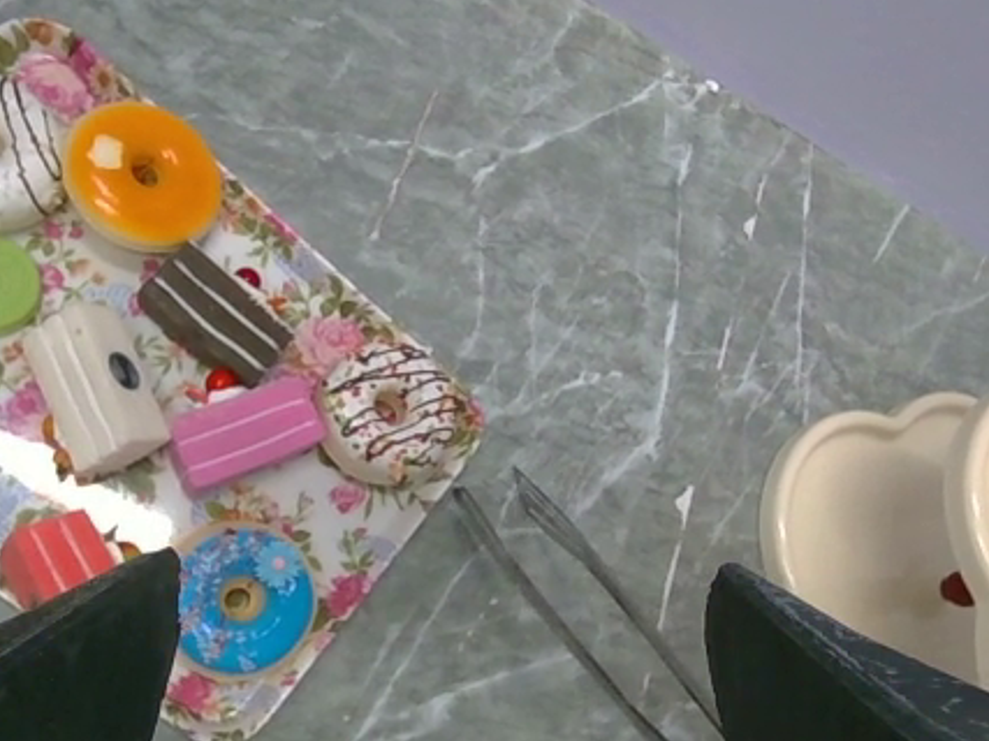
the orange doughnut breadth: 2.7 inches
